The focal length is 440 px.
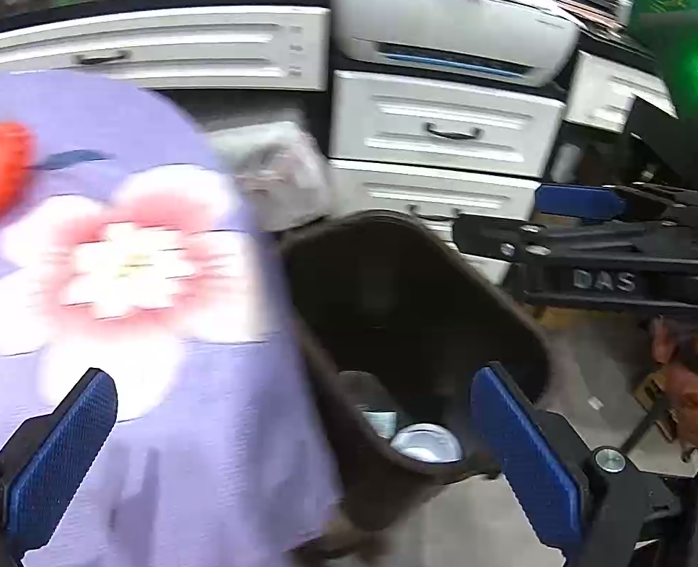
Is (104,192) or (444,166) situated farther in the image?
(444,166)

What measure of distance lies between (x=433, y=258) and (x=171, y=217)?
1.117ft

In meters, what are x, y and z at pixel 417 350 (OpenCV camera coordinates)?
(0.095, 0.092, 0.595)

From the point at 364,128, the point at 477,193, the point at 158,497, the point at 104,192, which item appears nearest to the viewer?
the point at 158,497

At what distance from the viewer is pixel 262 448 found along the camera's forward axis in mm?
159

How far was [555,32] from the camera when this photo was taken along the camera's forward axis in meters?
0.58

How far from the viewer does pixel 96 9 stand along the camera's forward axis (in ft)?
1.87

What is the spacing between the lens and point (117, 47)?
2.022 ft

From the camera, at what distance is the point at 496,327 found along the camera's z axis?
458 millimetres

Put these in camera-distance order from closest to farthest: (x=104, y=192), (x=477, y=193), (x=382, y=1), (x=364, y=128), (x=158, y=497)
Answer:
(x=158, y=497), (x=104, y=192), (x=382, y=1), (x=364, y=128), (x=477, y=193)

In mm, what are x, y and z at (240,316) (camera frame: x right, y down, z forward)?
(-47, 15, 188)

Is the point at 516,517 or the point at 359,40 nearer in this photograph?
the point at 359,40

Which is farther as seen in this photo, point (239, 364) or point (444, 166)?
point (444, 166)

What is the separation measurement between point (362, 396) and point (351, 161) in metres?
0.43

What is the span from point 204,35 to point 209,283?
61.0cm

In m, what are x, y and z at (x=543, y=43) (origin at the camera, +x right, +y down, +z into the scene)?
(0.336, -0.382, 0.604)

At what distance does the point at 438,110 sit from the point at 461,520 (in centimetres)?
78.4

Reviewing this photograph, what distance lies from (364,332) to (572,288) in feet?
1.70

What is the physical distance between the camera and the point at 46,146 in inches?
10.58

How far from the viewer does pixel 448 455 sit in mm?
584

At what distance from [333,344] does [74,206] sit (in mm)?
467

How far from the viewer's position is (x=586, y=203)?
0.23 metres

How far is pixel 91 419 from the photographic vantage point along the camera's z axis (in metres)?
0.09
